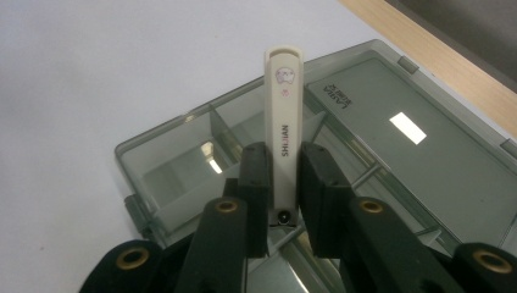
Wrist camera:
Q1. Length of the white clipper, in cm? A rough figure will do. Number only.
A1. 6

Q2. Let's figure out how wide the white clipper is. (in cm) A rough figure will do. Number only.
A2. 1

Q3. Looking at this photo, what's the depth of the white clipper, in cm? A rough figure will do. Number only.
A3. 8

